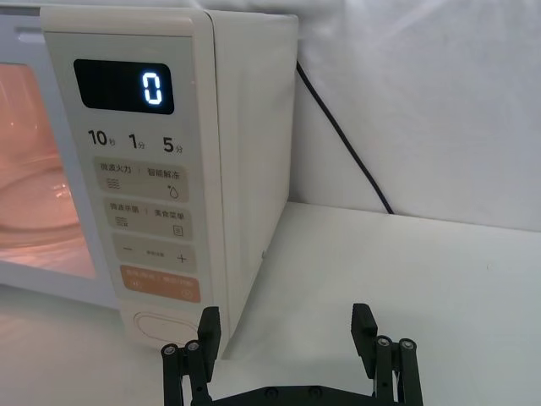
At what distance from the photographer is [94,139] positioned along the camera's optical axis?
18.5 cm

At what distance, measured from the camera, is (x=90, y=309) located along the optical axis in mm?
323

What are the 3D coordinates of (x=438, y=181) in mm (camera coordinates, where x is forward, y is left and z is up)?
(455, -227, 37)

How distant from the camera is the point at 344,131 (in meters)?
0.454

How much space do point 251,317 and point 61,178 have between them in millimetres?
325

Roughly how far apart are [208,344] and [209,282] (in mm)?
68

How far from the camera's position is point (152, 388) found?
25.7 cm

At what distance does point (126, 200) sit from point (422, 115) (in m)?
0.368

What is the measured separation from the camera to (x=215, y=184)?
0.641 ft

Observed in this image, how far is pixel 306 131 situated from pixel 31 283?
364mm

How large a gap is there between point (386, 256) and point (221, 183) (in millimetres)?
279

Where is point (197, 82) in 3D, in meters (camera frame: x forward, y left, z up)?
(0.157, 0.036, 0.059)

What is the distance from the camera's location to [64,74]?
169 mm

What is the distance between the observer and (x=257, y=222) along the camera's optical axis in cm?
31.8

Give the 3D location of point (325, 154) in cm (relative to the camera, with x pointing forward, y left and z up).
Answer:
(48.0, -7.5, 7.8)

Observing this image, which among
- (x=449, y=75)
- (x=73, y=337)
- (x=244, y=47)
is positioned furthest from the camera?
(x=449, y=75)

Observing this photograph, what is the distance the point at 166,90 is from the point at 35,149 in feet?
1.552

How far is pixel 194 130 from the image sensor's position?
0.169m

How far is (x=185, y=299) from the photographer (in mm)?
232

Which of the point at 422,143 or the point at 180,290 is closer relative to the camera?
the point at 180,290

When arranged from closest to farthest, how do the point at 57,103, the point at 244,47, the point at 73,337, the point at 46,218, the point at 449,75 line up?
the point at 57,103 → the point at 244,47 → the point at 73,337 → the point at 46,218 → the point at 449,75

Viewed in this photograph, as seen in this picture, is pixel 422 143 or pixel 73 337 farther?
pixel 422 143
